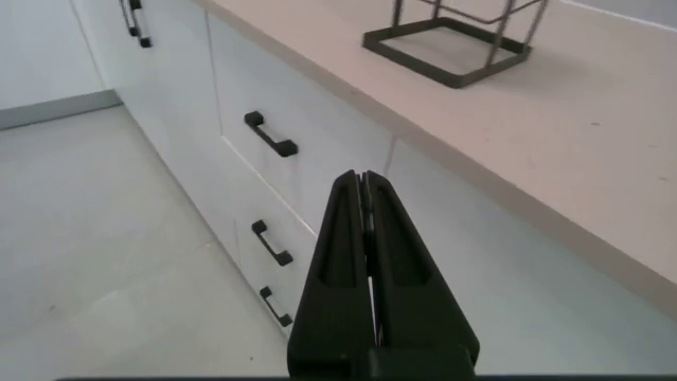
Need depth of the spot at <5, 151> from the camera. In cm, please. 122.6cm
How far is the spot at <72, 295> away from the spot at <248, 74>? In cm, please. 80.3cm
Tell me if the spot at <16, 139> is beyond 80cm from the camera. yes
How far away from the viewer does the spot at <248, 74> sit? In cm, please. 48.2cm
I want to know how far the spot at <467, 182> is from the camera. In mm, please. 252mm
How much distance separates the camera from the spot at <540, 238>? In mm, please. 223mm
